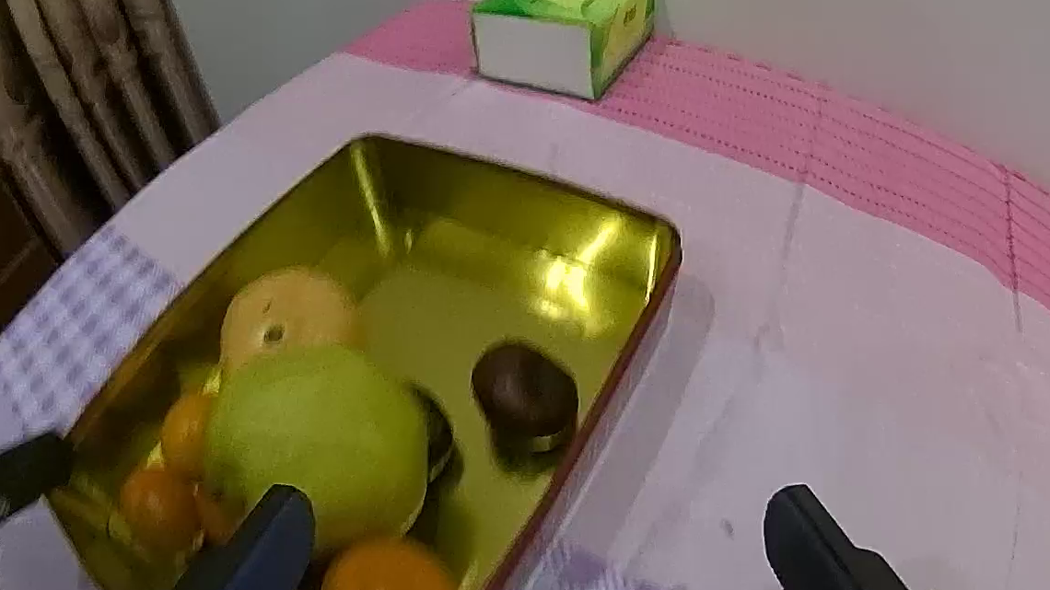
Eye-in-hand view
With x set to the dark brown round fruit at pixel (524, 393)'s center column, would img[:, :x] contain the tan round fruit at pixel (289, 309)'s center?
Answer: yes
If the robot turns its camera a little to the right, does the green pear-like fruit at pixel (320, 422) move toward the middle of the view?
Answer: no
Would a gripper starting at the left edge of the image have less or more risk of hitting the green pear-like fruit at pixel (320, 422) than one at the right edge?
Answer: more
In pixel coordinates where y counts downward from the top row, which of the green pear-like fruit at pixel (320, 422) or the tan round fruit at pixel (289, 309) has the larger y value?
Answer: the green pear-like fruit
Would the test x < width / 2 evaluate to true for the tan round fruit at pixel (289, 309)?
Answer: yes
